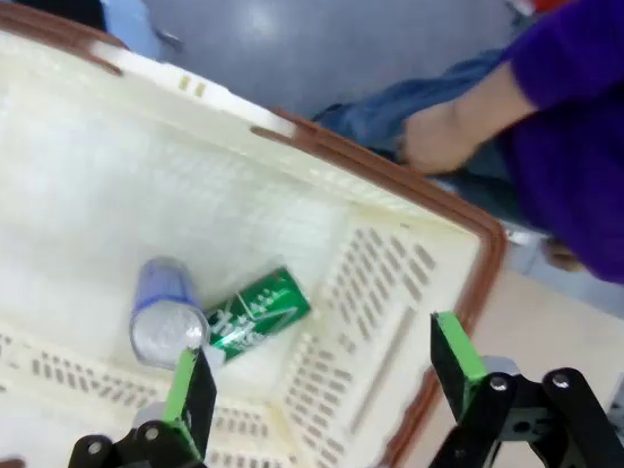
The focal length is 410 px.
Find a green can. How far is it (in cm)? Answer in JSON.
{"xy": [260, 311], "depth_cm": 35.5}
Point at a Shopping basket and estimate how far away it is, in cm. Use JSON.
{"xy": [391, 171], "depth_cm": 19.5}
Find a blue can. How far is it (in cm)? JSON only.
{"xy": [165, 304], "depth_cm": 24.2}
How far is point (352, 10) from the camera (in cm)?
118.2
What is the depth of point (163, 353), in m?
0.242
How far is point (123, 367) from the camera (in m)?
0.358
